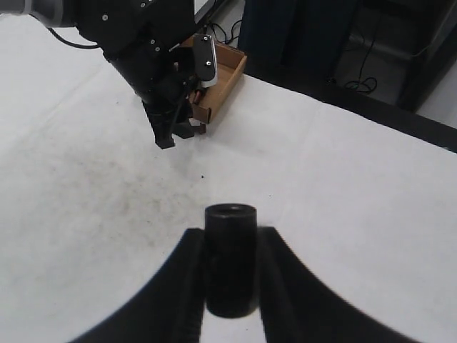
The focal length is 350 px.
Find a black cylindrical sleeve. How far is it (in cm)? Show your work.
Pixel: (229, 268)
Edge pixels: (230, 203), (231, 318)
Span in the image = √((231 - 230)² + (318 - 203)²) = 115 px
Physical span ≈ 3.6 cm
Depth = focal length · physical span / span in the image = 350 · 3.6 / 115 = 11.0 cm
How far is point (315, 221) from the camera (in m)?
0.52
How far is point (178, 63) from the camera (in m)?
0.46
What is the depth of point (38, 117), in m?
0.58
